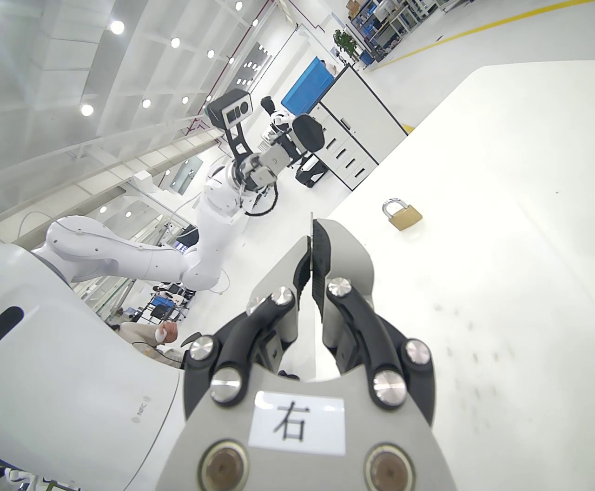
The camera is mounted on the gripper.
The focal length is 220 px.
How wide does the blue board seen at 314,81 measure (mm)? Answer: The width across the blue board seen at 314,81 works out to 216mm.
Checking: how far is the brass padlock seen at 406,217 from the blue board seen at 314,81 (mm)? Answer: A string stretched from the brass padlock seen at 406,217 to the blue board seen at 314,81 would measure 1870mm.
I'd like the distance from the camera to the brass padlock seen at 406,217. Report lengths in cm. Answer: In camera coordinates, the brass padlock seen at 406,217 has a depth of 37.2cm.
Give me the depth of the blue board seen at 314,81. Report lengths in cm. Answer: Along the camera's viewing axis, the blue board seen at 314,81 is 179.8cm out.
